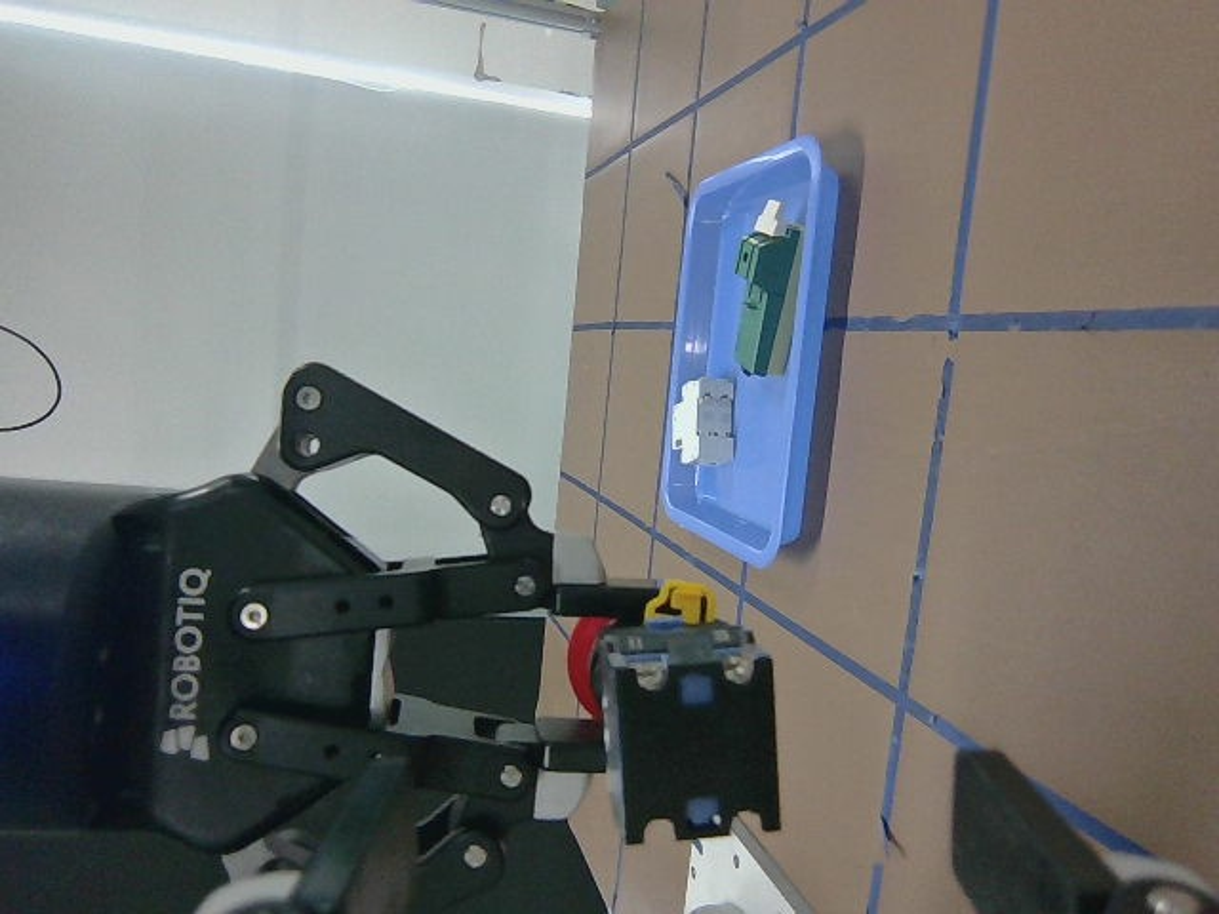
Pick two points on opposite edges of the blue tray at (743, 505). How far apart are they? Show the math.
Physical size ~ 33.2 cm
Opposite edges: (725, 549), (768, 152)
Apparent size = sqrt((768 - 725)**2 + (549 - 152)**2) = 399 px
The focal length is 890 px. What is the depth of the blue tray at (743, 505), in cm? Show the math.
Depth = focal length * physical size / apparent size = 890 * 33.2 / 399 = 74.1 cm
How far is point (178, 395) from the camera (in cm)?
189.7
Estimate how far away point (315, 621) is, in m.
0.192
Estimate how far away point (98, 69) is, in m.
1.760
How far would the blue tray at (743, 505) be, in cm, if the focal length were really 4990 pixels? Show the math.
Depth = focal length * physical size / apparent size = 4990 * 33.2 / 399 = 415.2 cm
